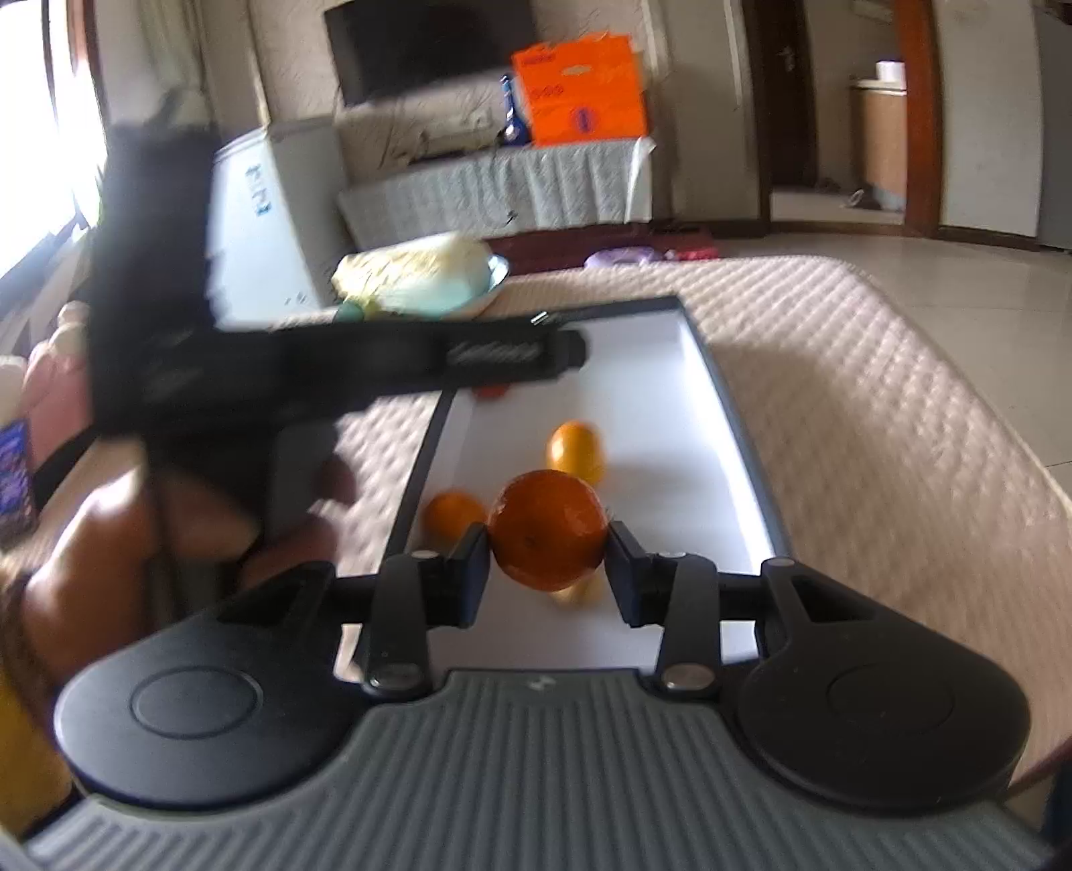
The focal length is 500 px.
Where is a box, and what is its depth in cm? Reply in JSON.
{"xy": [582, 86], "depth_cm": 142.5}
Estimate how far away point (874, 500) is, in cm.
23.1
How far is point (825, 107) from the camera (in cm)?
250.4
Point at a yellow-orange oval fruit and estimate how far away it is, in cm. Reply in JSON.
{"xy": [575, 449], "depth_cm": 27.4}
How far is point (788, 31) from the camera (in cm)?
225.4
